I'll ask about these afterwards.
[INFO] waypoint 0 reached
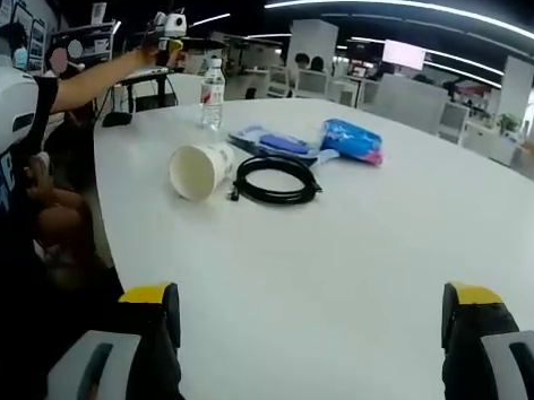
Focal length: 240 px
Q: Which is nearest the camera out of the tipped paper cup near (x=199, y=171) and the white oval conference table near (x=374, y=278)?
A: the white oval conference table
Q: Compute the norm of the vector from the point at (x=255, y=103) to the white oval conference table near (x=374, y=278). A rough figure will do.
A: 34 inches
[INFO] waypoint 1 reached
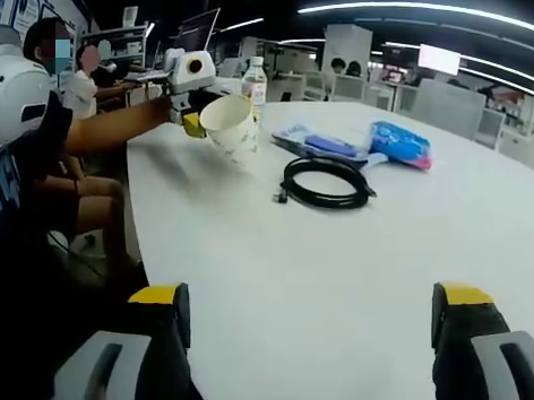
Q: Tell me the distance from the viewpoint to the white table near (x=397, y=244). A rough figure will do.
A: 9 inches
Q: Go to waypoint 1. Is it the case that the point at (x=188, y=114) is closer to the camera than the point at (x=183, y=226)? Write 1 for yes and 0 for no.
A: 0
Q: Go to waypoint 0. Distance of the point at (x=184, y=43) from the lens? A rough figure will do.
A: 19 inches
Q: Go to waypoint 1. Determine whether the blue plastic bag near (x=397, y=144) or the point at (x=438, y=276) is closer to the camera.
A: the point at (x=438, y=276)
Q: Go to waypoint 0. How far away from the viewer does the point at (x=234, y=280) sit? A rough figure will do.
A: 8 inches
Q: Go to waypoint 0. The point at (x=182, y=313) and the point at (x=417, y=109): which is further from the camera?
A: the point at (x=417, y=109)
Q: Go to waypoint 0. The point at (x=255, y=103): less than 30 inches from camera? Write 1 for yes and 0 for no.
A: 0
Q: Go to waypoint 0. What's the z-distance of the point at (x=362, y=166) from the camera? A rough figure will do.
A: 18 inches
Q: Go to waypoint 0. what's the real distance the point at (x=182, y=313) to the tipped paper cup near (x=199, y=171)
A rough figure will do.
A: 7 inches
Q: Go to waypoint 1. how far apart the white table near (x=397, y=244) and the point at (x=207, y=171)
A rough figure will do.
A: 11 inches
